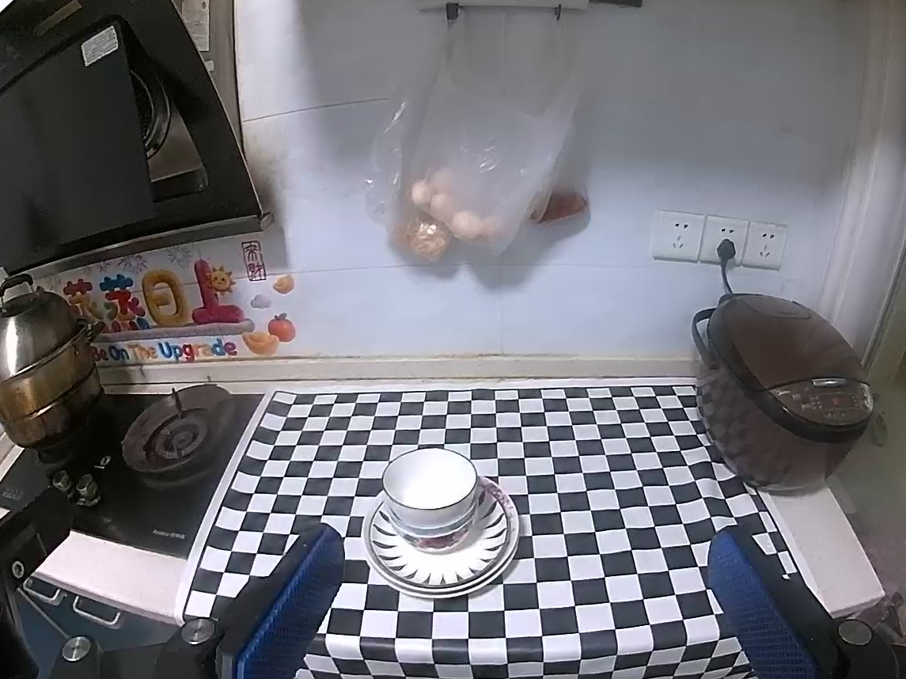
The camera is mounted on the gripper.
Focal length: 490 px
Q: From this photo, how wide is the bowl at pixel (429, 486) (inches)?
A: Approx. 4in
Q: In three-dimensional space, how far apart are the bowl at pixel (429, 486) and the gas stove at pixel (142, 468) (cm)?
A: Approx. 55cm
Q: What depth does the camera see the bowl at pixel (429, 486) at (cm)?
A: Approx. 54cm
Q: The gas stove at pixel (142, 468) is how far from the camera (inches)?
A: Approx. 25in
